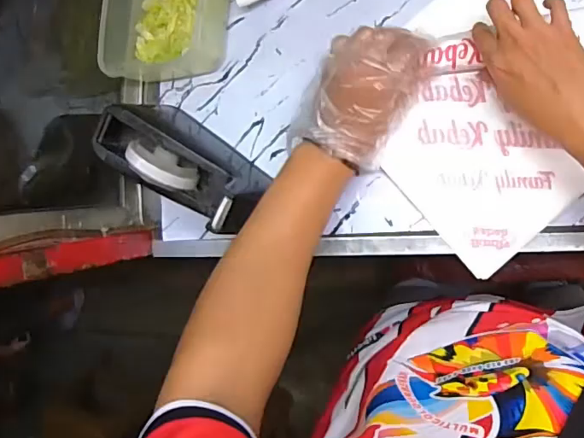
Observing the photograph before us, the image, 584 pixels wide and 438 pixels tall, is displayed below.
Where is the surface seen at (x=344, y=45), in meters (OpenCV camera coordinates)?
(0.041, -0.155, 0.456)

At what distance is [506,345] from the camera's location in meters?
0.38

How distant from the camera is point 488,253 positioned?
49.2 cm

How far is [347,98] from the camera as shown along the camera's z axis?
445 millimetres

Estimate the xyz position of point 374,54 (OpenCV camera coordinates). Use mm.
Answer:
(66, -142, 435)

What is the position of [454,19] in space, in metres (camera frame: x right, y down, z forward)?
(0.153, -0.205, 0.487)

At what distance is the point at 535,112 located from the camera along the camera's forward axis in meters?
0.39

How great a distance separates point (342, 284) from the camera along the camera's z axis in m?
1.58

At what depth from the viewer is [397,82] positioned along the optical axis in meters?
0.44

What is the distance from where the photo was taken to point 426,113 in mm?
512

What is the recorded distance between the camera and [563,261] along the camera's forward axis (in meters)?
0.89

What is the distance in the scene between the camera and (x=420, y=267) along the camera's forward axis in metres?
1.08
